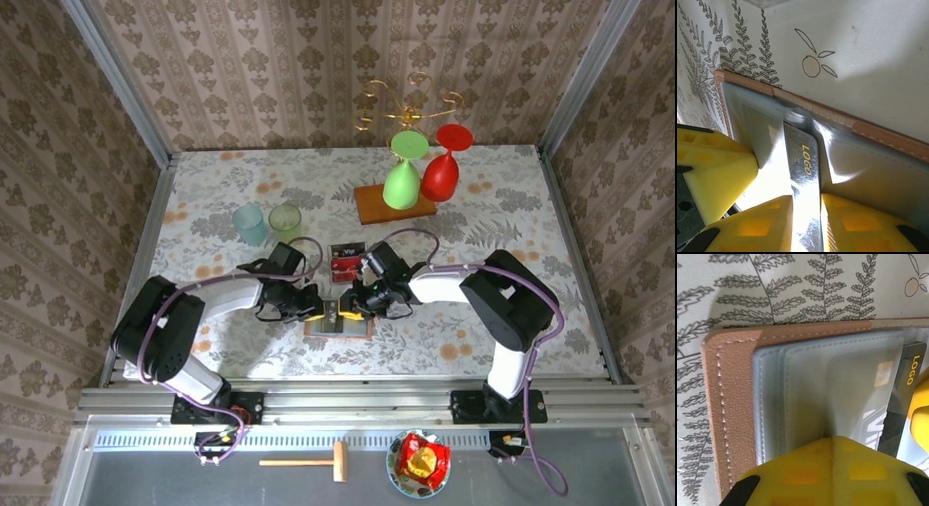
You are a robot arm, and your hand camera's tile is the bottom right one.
Calculate the end-effector-frame translation, excluding approach, that aligns the gripper with the dark credit card at (906, 381).
=> Right by 3.5 cm; up by 1.6 cm.
Along the gripper's pointing direction, how far is the fingertip plane from the dark credit card at (906, 381)?
=> 2.6 cm.
